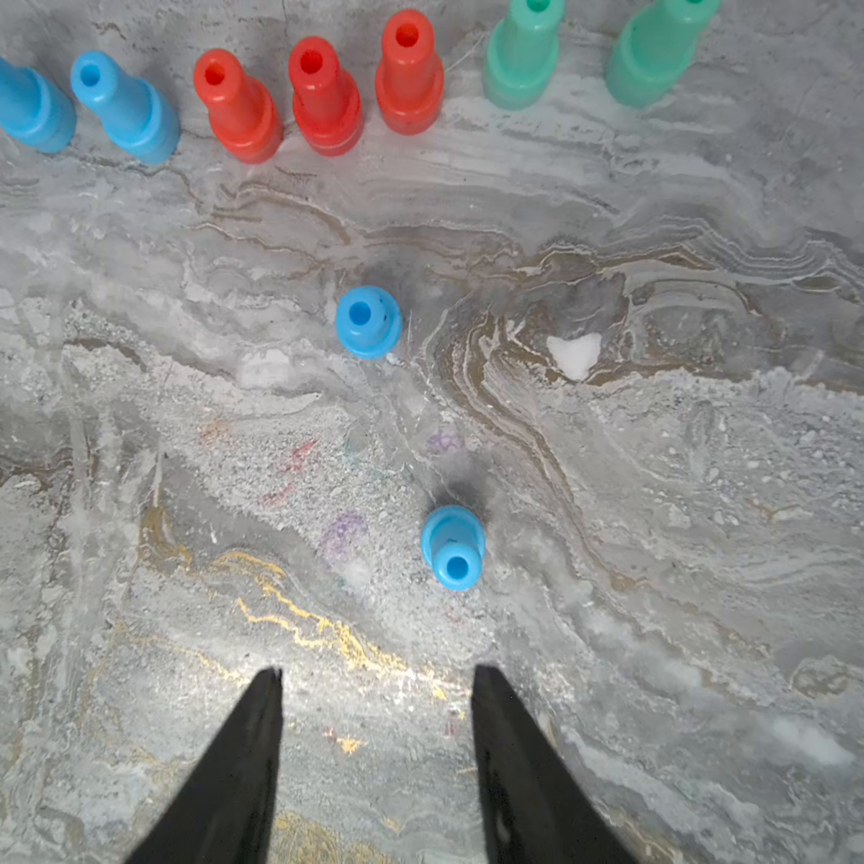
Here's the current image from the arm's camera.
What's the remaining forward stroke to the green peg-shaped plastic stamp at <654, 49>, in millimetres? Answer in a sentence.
The forward offset of the green peg-shaped plastic stamp at <654, 49> from the gripper's fingertips along the approach axis is 141 mm.

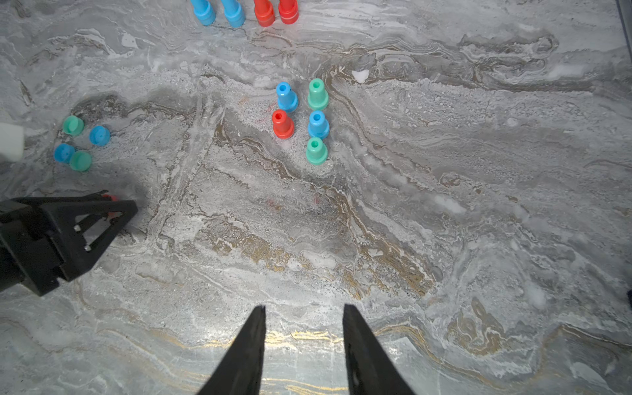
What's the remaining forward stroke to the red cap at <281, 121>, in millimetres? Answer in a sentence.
The forward offset of the red cap at <281, 121> from the gripper's fingertips along the approach axis is 193 mm.

